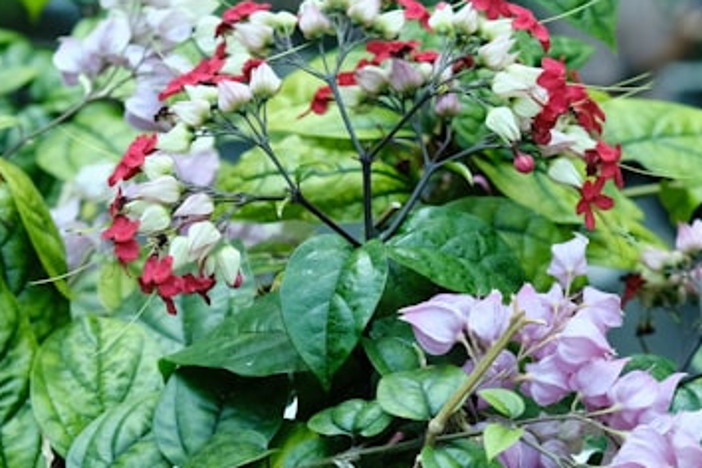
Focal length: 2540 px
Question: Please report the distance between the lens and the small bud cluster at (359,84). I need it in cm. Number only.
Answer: 102.3

